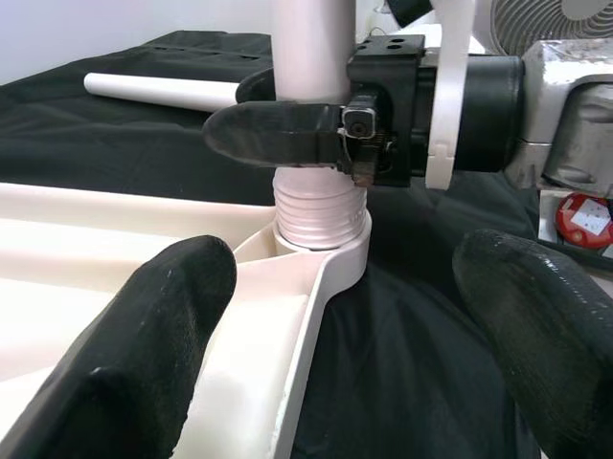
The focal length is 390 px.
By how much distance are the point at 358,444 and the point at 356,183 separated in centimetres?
10.3

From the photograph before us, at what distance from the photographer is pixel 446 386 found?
15.6cm

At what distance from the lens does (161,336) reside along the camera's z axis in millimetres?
63

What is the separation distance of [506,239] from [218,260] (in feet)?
0.217

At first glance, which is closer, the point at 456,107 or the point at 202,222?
the point at 456,107

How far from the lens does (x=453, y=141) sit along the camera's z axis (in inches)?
5.39

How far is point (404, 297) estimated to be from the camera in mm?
196

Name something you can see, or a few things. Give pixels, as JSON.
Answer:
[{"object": "round red sticker", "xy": [584, 217]}]

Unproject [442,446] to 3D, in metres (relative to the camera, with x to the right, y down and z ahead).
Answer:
(0.050, 0.082, 0.140)

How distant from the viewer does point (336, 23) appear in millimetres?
147

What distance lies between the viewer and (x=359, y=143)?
5.65 inches

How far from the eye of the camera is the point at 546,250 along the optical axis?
0.244 ft

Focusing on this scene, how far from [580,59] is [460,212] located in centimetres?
13.1

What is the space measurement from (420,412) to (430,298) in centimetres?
6.0

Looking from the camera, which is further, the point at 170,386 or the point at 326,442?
the point at 326,442

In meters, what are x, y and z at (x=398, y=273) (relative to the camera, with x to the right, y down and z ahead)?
(0.049, 0.026, 0.210)

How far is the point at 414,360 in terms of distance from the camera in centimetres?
16.6

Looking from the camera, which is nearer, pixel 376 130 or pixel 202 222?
pixel 376 130
